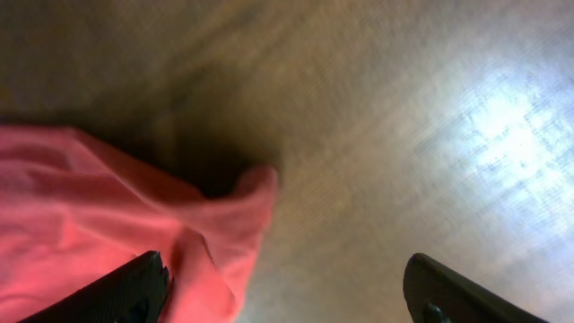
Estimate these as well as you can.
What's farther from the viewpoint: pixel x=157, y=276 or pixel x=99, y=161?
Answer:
My answer is pixel x=99, y=161.
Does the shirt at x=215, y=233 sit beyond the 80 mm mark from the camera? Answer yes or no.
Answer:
yes
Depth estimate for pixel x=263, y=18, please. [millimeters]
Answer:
Pixel x=263, y=18 sits about 130 mm away.
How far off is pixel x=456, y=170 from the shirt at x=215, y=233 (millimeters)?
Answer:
Straight line: 127 mm.
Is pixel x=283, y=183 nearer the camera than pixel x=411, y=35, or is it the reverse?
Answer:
Pixel x=411, y=35, by the look of it.
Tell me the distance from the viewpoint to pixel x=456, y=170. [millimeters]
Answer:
Estimated at 148 mm.
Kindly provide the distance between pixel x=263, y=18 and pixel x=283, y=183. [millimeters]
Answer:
roughly 81 mm
